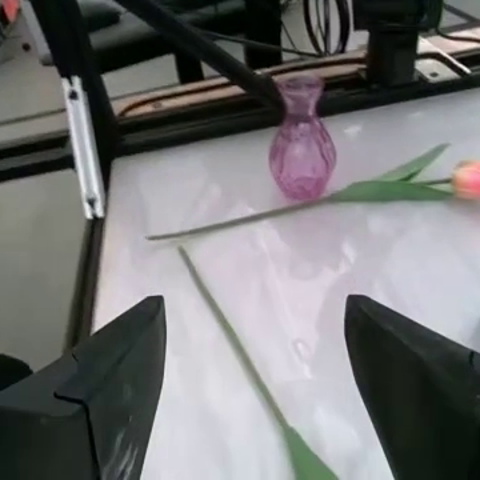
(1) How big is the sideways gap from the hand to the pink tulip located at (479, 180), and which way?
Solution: 21.0 cm right.
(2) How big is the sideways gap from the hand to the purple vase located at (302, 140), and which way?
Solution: 6.3 cm right.
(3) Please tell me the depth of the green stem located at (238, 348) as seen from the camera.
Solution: 31.1 cm.
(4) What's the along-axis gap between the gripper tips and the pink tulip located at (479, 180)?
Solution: 25.9 cm.
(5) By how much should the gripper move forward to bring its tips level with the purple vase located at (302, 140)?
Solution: 28.9 cm.
